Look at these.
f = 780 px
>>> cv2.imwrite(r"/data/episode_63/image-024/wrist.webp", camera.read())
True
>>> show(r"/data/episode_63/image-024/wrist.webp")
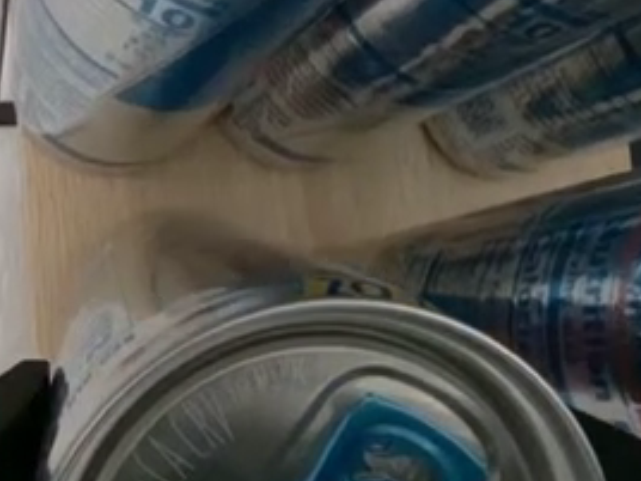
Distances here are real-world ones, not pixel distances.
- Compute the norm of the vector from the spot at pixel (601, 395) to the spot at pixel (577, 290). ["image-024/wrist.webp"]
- approx. 0.6in
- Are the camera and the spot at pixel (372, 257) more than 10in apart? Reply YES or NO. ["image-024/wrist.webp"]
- NO
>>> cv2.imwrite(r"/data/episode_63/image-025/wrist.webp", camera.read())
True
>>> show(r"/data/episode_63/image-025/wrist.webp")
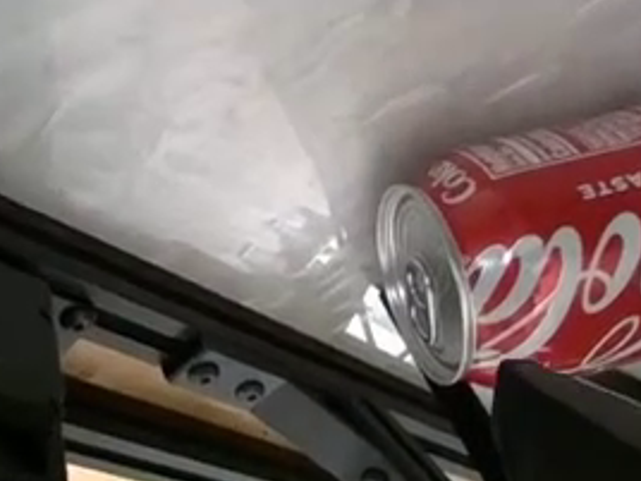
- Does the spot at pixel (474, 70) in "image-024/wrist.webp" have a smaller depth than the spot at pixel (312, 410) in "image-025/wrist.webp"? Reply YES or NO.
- YES
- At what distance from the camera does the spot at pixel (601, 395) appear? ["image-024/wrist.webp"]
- approx. 4.7in
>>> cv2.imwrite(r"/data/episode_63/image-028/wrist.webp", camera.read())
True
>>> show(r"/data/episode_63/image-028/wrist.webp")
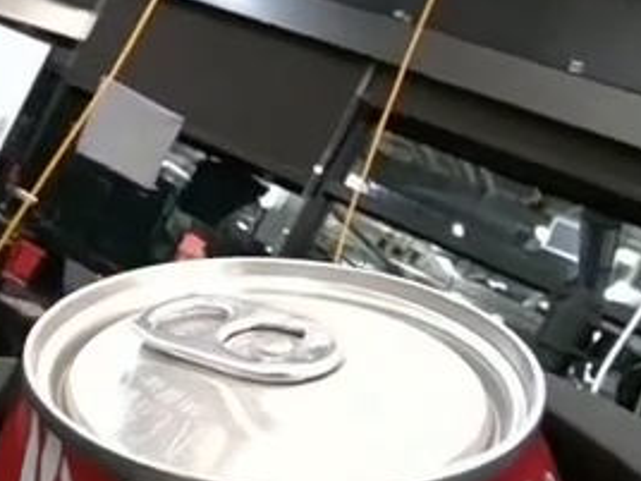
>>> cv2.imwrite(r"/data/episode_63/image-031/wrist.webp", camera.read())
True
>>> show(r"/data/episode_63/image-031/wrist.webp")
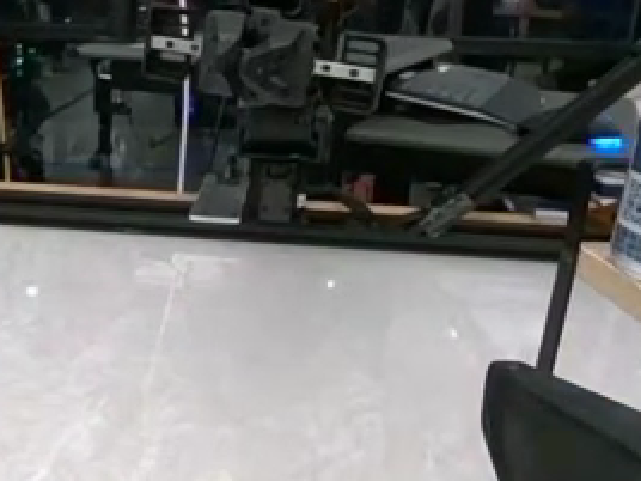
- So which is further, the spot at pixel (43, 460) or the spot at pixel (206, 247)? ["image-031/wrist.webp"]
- the spot at pixel (206, 247)
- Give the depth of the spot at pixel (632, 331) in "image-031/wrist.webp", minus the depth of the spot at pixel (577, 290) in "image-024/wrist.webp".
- 20.0in
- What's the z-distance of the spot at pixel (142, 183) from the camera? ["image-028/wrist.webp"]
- approx. 147.3in
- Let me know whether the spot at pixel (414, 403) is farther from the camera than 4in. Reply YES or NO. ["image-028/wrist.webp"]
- NO
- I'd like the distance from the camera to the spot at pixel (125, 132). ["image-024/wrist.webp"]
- approx. 6.3in
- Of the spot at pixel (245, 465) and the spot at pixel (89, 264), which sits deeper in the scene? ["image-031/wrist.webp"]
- the spot at pixel (89, 264)
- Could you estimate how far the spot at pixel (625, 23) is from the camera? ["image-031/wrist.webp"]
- approx. 151.1in
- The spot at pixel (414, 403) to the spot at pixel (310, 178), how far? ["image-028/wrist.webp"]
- approx. 143.0in
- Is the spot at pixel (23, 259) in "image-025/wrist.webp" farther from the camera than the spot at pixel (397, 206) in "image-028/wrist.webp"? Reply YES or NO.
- NO
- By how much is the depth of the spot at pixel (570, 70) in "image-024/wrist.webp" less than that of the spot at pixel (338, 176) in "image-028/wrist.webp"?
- 140.0in
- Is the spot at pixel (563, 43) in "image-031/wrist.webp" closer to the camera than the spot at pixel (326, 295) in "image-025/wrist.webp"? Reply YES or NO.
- NO
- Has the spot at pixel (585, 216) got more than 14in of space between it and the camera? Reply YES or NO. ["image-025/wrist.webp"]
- NO
